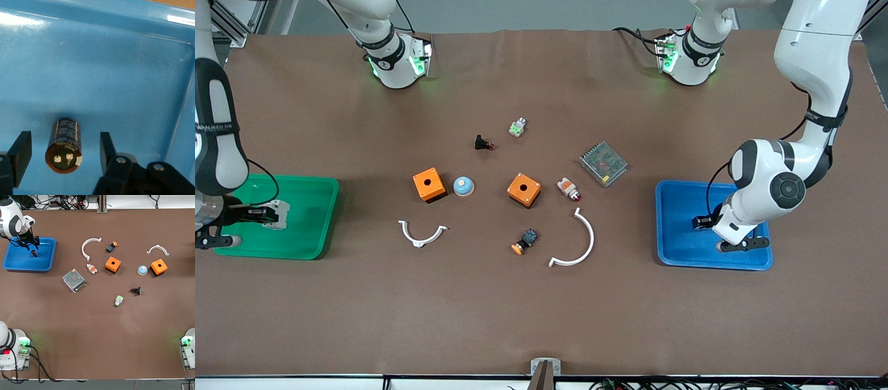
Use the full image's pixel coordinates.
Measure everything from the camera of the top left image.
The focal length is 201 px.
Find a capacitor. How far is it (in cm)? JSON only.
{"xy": [63, 145], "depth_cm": 15.5}
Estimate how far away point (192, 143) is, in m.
0.19
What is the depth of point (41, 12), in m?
0.18
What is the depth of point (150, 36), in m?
0.19
